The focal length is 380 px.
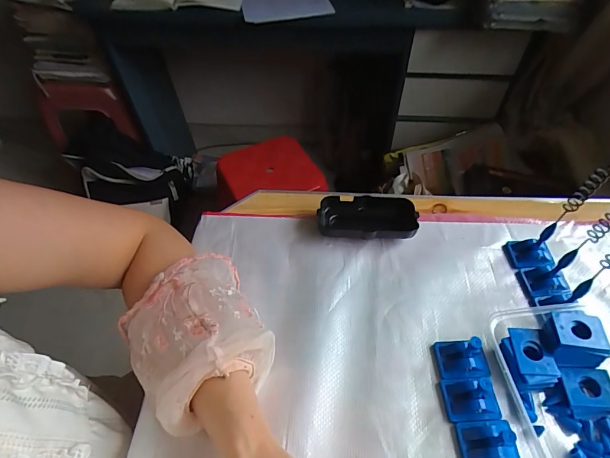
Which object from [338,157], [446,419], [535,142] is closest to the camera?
[446,419]

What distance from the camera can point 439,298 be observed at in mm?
392

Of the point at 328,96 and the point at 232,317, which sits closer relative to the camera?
the point at 232,317

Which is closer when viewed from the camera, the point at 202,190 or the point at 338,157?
the point at 202,190

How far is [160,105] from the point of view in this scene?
1355 mm

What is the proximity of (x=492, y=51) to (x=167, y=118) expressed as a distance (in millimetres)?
1120

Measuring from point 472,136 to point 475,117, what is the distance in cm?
5.7

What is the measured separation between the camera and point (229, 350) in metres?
0.280

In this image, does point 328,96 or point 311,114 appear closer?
point 328,96

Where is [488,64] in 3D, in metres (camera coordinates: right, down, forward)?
(0.522, -0.468, 1.077)

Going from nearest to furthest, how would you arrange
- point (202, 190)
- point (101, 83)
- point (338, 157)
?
point (101, 83) → point (202, 190) → point (338, 157)

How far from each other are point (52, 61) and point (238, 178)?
2.285 feet

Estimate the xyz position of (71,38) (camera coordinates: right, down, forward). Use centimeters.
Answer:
(-69.6, -57.0, 114.8)

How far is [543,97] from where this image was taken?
111.2 centimetres

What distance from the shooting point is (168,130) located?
1490mm

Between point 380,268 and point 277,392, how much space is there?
0.542 feet

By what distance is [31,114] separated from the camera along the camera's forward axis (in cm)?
169.6

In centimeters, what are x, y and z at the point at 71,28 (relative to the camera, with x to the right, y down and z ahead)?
(-68.7, -59.1, 113.0)

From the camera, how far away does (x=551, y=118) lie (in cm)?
114.1

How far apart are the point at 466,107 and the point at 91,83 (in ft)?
4.004

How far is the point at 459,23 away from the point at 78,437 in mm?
1222

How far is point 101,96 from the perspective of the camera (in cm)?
128.3

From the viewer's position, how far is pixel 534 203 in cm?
47.0
